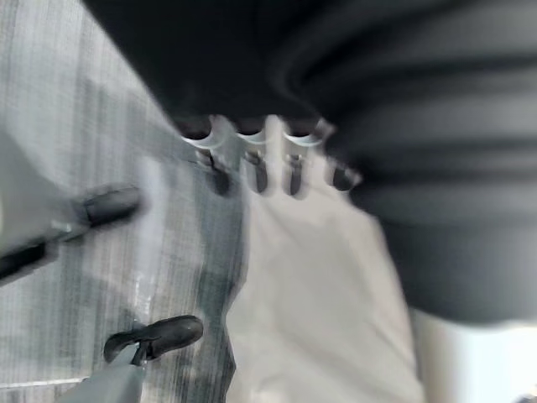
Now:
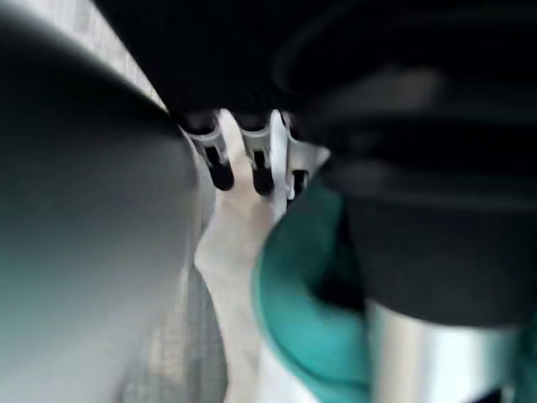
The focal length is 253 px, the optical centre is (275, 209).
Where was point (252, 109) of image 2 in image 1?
on the gripper
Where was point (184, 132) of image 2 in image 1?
on the gripper
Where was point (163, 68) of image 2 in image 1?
on the gripper
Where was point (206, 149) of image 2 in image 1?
on the gripper
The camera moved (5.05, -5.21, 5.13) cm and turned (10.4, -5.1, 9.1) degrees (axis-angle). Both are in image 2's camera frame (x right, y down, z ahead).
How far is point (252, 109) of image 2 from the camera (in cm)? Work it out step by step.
In image 1: it moves with the camera, so can't triangulate
Depth ≈ 8.1 cm
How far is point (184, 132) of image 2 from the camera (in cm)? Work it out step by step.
In image 1: it moves with the camera, so can't triangulate
Depth ≈ 11.2 cm
